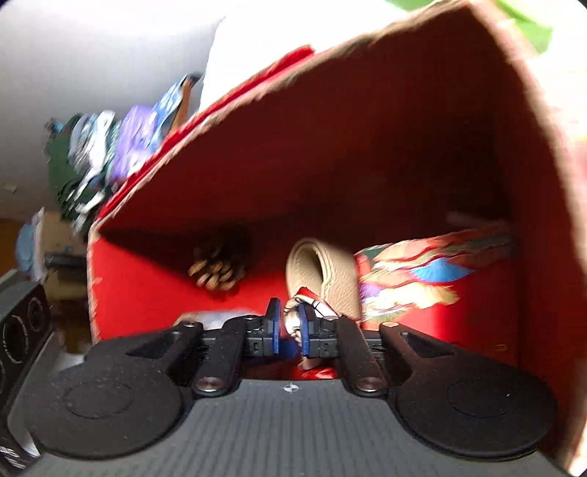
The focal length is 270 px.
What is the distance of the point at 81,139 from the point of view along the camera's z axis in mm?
474

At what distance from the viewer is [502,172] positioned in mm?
92

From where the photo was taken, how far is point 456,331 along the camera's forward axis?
107mm

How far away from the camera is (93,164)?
492mm

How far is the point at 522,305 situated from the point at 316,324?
9.6 cm

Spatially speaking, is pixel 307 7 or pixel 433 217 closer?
pixel 433 217

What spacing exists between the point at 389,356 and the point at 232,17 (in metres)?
0.521

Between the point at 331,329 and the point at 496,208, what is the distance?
0.323 ft

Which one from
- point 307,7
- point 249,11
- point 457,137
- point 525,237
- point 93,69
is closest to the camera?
point 525,237

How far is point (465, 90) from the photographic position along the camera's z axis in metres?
0.072

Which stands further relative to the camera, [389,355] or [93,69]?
[93,69]

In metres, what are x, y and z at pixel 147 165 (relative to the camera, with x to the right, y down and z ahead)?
(-0.078, -0.039, 0.129)

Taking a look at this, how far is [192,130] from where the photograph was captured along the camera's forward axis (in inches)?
4.16

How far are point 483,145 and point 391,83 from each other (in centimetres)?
6.7

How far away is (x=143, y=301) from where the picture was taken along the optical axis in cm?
23.6

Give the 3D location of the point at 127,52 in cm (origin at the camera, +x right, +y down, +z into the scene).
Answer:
(-37.4, -42.0, 42.9)

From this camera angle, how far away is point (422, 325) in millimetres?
118
